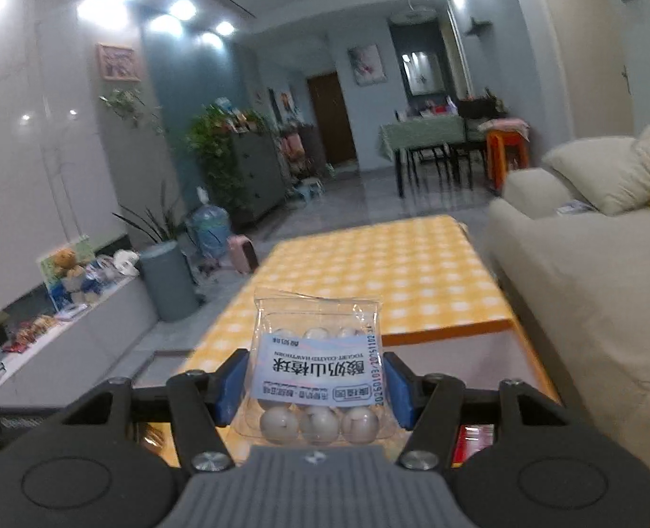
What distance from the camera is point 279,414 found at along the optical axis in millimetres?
112

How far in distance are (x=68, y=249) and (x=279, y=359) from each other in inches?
72.47

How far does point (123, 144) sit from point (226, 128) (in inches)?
44.67

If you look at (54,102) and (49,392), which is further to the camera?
(54,102)

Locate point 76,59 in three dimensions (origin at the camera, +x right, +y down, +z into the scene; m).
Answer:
(-1.533, -1.289, 1.518)

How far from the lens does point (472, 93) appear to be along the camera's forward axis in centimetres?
362.8

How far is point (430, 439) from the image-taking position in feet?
0.215

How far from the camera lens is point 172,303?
5.721 ft

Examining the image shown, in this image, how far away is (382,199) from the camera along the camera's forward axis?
135.97 inches

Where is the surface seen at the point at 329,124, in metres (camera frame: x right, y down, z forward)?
(0.070, -2.106, 5.058)

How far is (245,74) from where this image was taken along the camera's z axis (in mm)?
4029

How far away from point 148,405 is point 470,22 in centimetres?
418.9

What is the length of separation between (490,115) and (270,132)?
7.995 feet

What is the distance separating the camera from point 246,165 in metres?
3.162

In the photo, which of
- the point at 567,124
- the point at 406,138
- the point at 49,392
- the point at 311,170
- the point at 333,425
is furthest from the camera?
the point at 311,170

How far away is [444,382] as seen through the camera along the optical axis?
9.1 cm

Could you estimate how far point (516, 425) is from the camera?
6.7cm

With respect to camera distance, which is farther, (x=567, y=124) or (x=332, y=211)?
(x=332, y=211)

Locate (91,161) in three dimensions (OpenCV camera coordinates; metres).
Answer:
(-1.372, -0.616, 1.705)

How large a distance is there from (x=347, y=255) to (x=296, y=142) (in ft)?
14.732

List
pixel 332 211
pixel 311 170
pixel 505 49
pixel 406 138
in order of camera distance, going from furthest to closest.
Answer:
1. pixel 311 170
2. pixel 332 211
3. pixel 406 138
4. pixel 505 49

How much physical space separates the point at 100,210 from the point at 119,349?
84.5 cm

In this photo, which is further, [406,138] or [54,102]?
[406,138]
